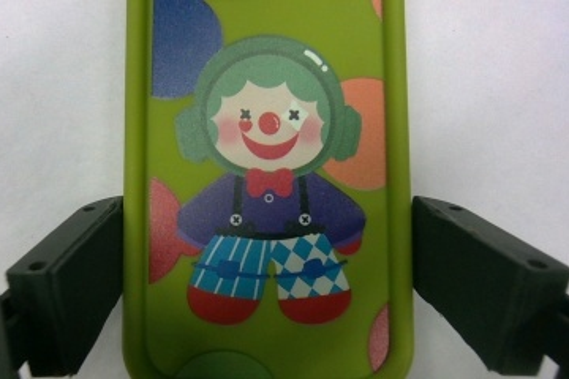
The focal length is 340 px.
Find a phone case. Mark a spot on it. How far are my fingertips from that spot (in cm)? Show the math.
Where the fingertips would meet: pixel (269, 212), depth ≈ 11.4 cm
Phone case: pixel (269, 280), depth ≈ 8.3 cm
Forward = object depth - fingertip depth = 8.3 - 11.4 = -3.1 cm
Right of the fingertips ≈ -0.3 cm
Down from the fingertips ≈ 1.4 cm
Total distance = √(forward² + right² + down²) = √((-3.1)² + (-0.3)² + 1.4²) = 3.4 cm
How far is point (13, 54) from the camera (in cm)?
10.3
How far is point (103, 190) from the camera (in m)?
0.102
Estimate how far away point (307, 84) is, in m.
0.084
